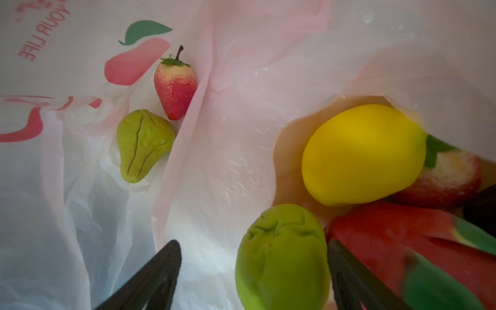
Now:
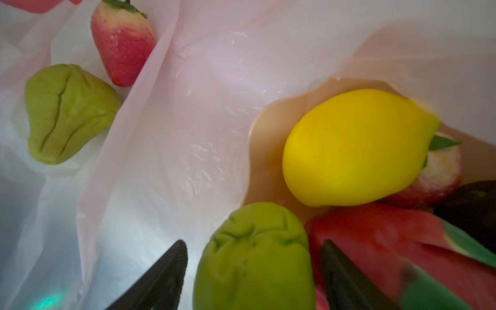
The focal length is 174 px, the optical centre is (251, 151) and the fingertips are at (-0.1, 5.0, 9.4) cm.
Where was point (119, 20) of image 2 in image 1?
[173, 74]
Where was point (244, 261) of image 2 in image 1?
[269, 245]
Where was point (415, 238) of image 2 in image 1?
[423, 232]
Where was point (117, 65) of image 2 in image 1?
[172, 105]
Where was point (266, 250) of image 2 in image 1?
[286, 238]
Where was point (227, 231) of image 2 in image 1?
[258, 225]
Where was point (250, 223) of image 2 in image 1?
[275, 219]
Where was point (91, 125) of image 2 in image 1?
[156, 152]
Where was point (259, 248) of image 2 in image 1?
[281, 236]
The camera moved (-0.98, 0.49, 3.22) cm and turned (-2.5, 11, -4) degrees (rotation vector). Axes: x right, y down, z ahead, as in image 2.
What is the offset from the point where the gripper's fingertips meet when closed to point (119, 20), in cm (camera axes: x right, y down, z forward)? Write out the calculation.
Same point in image 1: (173, 74)
Lens distortion: small
Corrected for the turn = (173, 74) rotated by (2.5, -11, 4) degrees = (133, 48)
Shift in y = 48 − 20 = 28 px
Pixels from centre = 48 − 151 = -103 px
Depth = (focal length × move down − pixels from centre × move ahead) ÷ shift = (174 × 0.49 − (-103) × 3.22) ÷ 28 = (85.26 − (-331.66)) ÷ 28 = 416.92 ÷ 28 = 14.9 cm
Right of the camera ≈ -11.4 cm
Down from the camera ≈ -10.6 cm
From the fingertips = (right, down, depth) − fingertips = (-11.4, -10.6, 14.9) − (-0.1, 5.0, 9.4) = (-11.3, -15.6, 5.5) cm
Between the fingers? no
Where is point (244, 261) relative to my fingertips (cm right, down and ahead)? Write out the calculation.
Same point in image 1: (269, 245)
Lens distortion: small
Corrected for the turn = (269, 245) rotated by (2.5, -11, 4) degrees = (229, 235)
Shift in y = 235 − 261 = -26 px
Pixels from centre = 235 − 151 = 84 px
Depth = (focal length × move down − pixels from centre × move ahead) ÷ shift = (174 × 0.49 − 84 × 3.22) ÷ (-26) = (85.26 − 270.48) ÷ (-26) = -185.22 ÷ (-26) = 7.1 cm
Right of the camera ≈ -0.3 cm
Down from the camera ≈ 4.2 cm
From the fingertips = (right, down, depth) − fingertips = (-0.3, 4.2, 7.1) − (-0.1, 5.0, 9.4) = (-0.2, -0.8, -2.3) cm
Between the fingers? maybe
